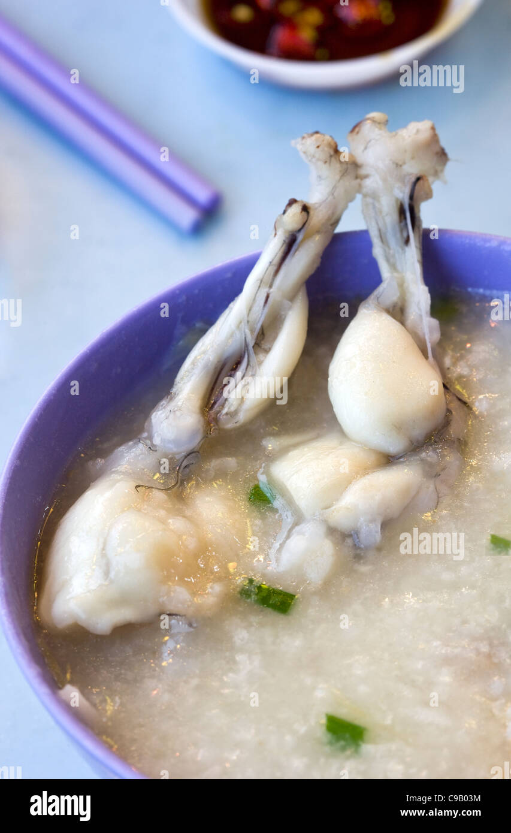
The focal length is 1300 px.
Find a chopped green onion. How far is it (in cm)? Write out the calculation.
Pixel: (267, 595)
Endpoints: (241, 587), (291, 604)
Span in the image = √((291 − 241)² + (604 − 587)²) = 53 px
True span ≈ 1.2 cm
Depth = focal length × true span ÷ span in the image = 1300 × 1.2 ÷ 53 = 29.4 cm
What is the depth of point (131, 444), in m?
0.324
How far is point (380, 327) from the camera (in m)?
0.323
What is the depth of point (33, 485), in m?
0.313
